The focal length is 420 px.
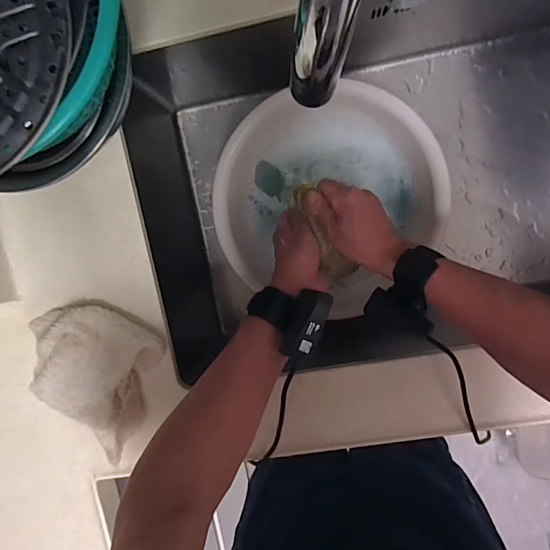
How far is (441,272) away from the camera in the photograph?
0.400 metres

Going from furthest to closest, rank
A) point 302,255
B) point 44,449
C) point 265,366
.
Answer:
point 44,449 > point 302,255 > point 265,366

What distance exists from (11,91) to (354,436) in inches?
18.55

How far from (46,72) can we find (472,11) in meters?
0.593

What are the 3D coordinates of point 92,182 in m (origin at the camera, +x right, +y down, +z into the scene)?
(-0.206, -0.104, 0.472)

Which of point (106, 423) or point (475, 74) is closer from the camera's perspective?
point (106, 423)

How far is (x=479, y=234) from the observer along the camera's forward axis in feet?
2.144

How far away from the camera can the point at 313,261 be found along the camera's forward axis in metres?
0.465

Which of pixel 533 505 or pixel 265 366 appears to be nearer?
pixel 265 366

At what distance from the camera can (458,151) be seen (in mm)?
636

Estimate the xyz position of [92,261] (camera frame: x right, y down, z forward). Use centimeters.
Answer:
(-21.4, -1.6, 49.2)

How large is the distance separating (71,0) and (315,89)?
0.201 m

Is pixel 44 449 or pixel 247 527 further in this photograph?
pixel 247 527

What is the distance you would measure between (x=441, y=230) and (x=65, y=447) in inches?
21.80

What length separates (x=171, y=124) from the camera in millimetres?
658

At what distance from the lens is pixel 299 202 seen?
0.505 metres

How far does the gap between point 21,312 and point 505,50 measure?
2.476ft

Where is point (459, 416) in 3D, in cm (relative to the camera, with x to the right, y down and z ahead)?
(20.9, 16.1, 47.4)

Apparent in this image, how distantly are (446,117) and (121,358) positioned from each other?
22.31 inches

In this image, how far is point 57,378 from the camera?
48.6 cm

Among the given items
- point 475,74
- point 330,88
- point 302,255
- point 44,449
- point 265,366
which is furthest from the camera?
point 475,74

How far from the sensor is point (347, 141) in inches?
23.33

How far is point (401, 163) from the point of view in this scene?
0.608 m
